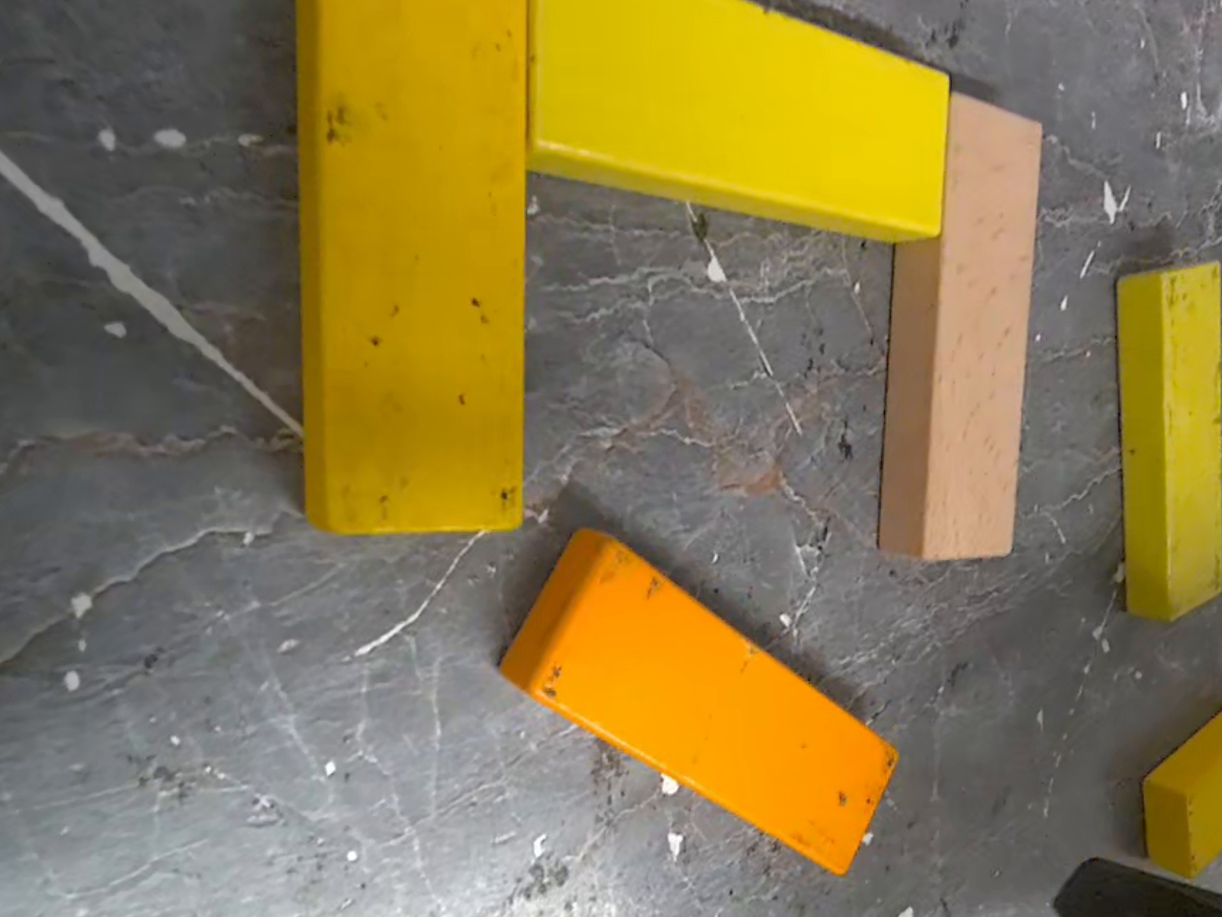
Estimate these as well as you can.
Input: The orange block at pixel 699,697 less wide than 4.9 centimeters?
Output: Yes
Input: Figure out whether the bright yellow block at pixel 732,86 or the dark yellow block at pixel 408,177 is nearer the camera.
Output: dark yellow block
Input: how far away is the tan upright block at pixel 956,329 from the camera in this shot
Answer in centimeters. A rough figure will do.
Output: 20
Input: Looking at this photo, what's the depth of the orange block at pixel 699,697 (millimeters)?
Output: 174
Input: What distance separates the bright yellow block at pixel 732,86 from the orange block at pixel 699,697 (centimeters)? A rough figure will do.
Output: 10
